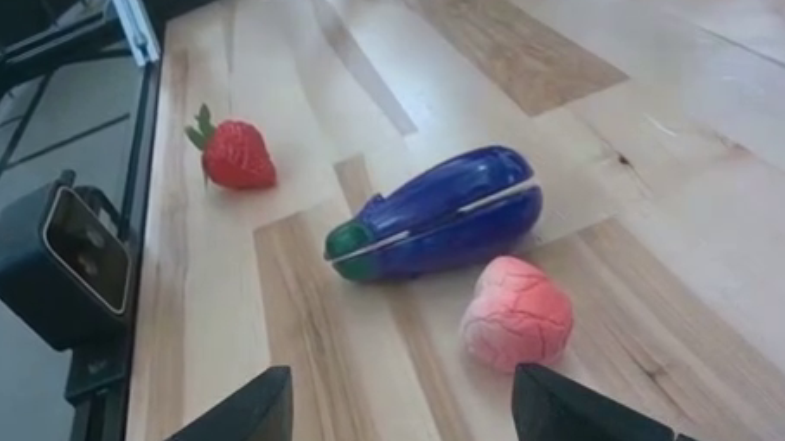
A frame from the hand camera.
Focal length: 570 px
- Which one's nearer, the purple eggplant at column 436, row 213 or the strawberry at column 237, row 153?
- the purple eggplant
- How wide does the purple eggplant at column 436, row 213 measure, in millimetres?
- about 32 mm
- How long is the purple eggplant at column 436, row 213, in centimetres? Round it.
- about 7 cm
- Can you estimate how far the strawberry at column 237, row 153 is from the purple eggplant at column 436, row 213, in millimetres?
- about 120 mm
